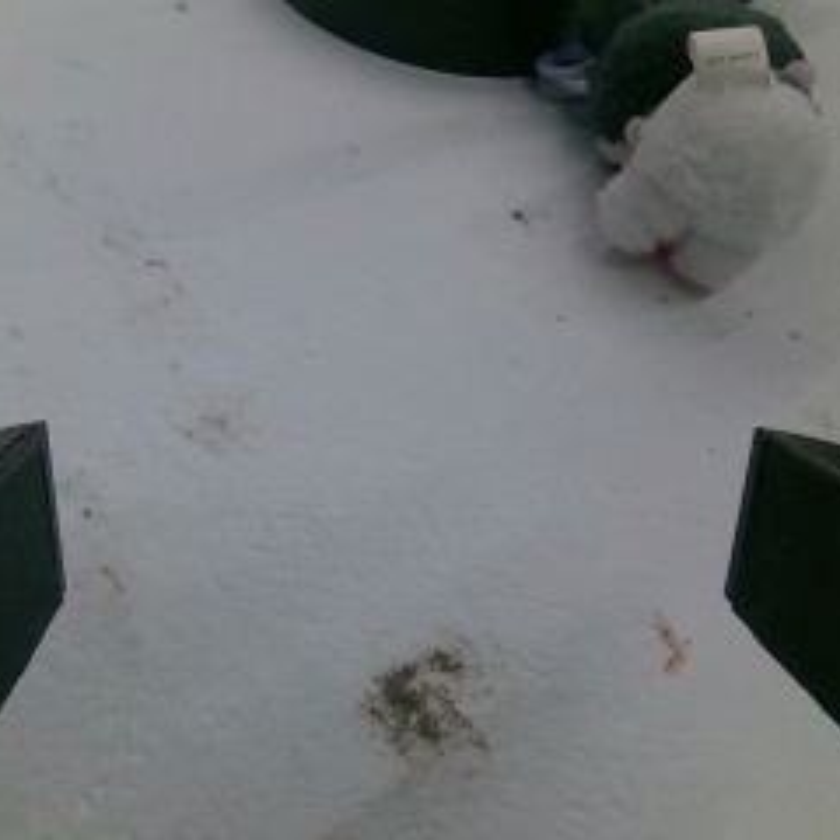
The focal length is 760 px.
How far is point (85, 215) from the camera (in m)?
0.210
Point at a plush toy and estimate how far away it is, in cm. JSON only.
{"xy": [712, 131], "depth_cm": 19.6}
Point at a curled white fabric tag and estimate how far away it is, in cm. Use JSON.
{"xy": [729, 50], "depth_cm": 19.4}
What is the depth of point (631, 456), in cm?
18.7
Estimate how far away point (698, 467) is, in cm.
18.9
